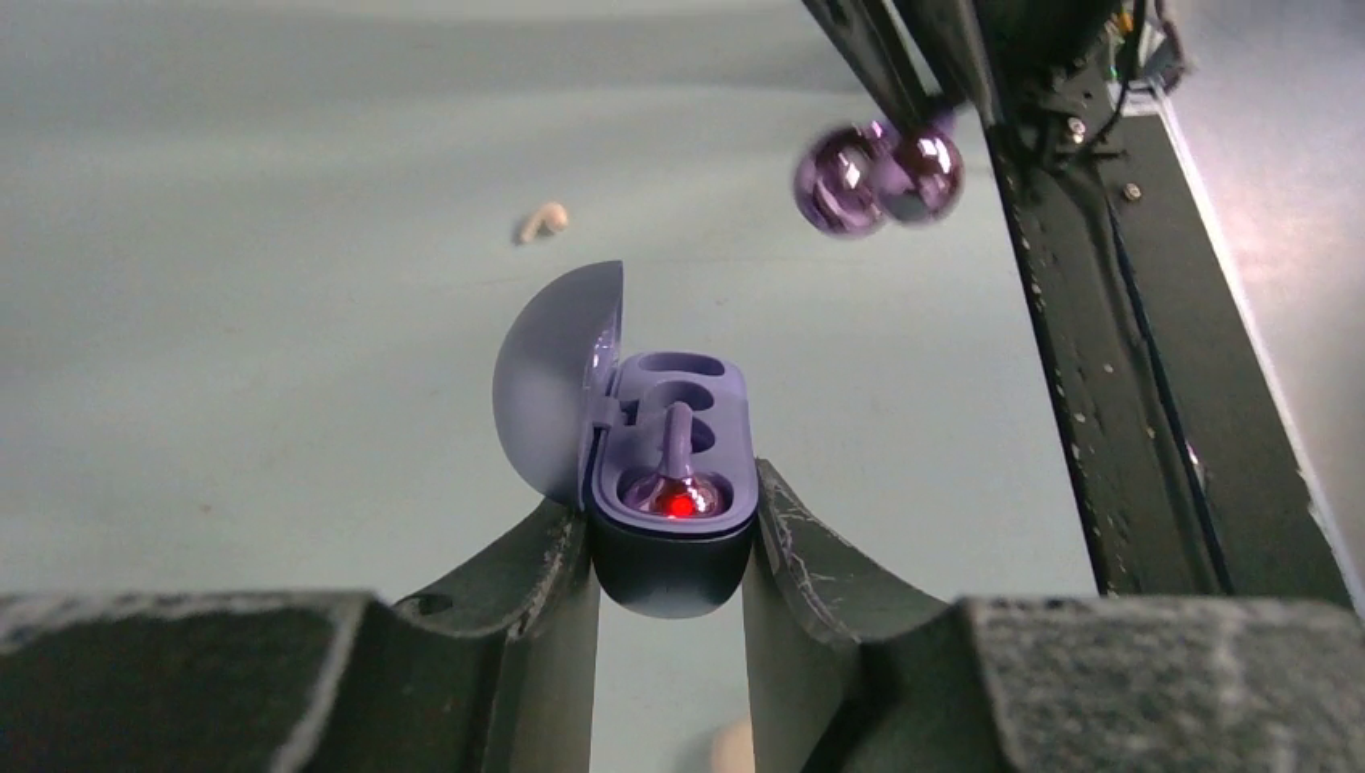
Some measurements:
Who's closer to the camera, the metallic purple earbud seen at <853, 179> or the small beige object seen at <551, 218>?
metallic purple earbud
